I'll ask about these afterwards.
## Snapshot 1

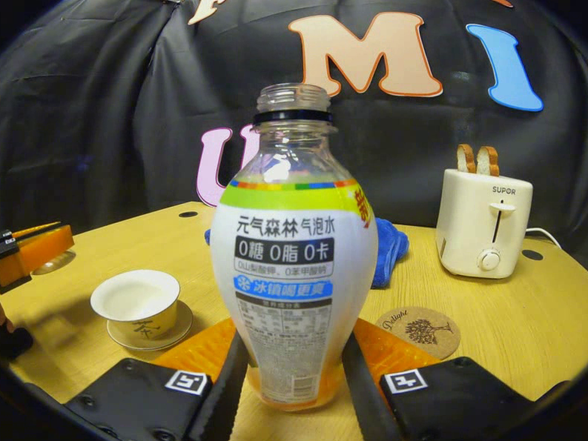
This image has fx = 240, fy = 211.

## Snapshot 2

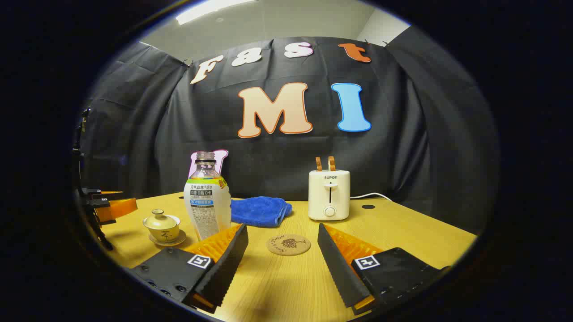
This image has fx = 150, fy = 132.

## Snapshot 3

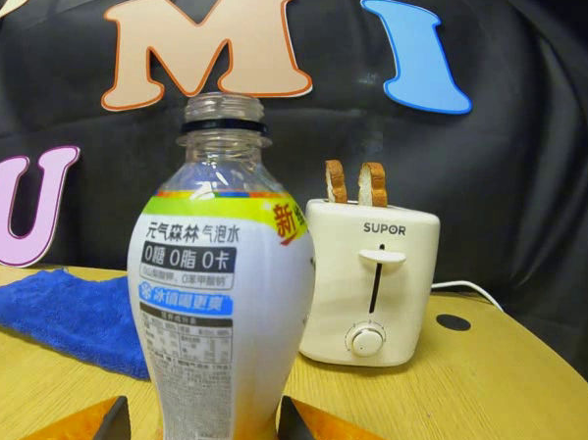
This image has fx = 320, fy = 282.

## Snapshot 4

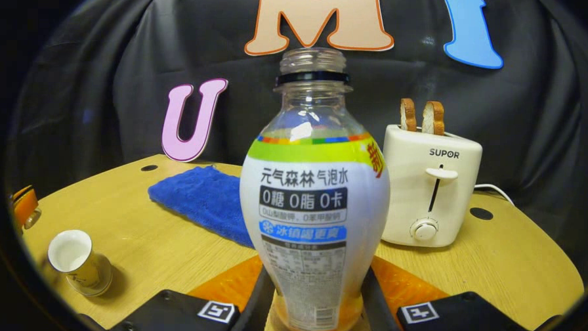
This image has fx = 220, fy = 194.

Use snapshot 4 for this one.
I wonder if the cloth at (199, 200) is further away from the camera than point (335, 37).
nope
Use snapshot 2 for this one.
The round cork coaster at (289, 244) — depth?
25.8 cm
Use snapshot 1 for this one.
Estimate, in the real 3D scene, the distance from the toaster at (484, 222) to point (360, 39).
58.0 cm
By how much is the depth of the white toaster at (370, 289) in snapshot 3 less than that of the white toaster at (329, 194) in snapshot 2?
12.3 cm
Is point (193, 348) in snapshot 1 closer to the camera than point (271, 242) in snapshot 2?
yep
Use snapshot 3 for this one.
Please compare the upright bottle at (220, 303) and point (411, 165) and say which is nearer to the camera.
the upright bottle at (220, 303)
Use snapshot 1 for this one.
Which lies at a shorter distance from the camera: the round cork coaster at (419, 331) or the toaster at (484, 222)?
the round cork coaster
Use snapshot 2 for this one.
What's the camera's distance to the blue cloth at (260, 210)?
42.7 cm
